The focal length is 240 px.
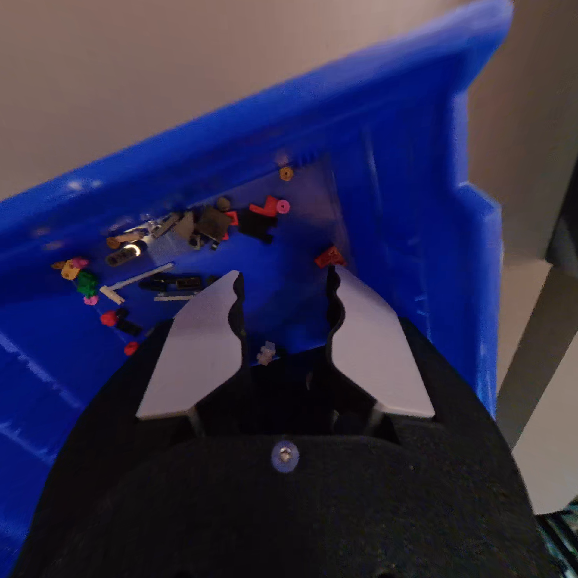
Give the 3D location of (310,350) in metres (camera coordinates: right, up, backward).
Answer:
(0.017, -0.050, -0.196)

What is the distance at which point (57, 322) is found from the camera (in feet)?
0.49

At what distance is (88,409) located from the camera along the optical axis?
6.2cm

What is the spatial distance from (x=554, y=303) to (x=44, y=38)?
35.4 cm

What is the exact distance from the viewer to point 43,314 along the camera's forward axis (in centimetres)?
14.2

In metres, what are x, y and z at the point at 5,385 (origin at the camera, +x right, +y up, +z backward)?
(-0.140, -0.048, -0.120)

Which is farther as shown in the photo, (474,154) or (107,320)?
(107,320)

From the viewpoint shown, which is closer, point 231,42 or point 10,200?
point 10,200

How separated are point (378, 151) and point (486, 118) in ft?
0.32

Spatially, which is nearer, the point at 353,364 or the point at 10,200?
the point at 10,200

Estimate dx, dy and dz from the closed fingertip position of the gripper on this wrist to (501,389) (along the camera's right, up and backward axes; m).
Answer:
(0.214, -0.111, -0.099)

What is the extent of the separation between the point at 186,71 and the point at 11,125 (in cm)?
9.5

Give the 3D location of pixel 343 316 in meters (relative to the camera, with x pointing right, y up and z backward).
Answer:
(0.021, -0.011, -0.092)

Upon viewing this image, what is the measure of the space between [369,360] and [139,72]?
0.537 feet

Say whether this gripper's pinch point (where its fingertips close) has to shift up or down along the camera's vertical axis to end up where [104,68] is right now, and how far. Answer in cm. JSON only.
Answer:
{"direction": "up", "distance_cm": 9.5}

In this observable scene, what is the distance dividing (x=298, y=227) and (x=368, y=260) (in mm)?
48

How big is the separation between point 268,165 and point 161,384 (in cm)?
9.6

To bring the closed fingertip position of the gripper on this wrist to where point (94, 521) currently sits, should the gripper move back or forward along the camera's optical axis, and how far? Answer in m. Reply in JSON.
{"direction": "back", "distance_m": 0.102}

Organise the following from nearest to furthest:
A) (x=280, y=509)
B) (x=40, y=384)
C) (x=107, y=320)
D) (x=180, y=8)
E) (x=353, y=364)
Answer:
(x=280, y=509) < (x=353, y=364) < (x=180, y=8) < (x=40, y=384) < (x=107, y=320)

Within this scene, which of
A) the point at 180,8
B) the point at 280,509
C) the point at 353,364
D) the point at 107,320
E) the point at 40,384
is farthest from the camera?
the point at 107,320

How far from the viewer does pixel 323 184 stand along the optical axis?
142 mm

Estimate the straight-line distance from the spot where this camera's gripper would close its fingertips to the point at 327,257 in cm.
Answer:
3.2

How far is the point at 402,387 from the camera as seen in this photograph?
0.07 meters

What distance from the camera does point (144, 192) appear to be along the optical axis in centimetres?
6.7

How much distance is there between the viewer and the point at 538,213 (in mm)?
157

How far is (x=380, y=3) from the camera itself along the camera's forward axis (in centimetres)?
10.9

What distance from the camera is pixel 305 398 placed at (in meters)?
0.16
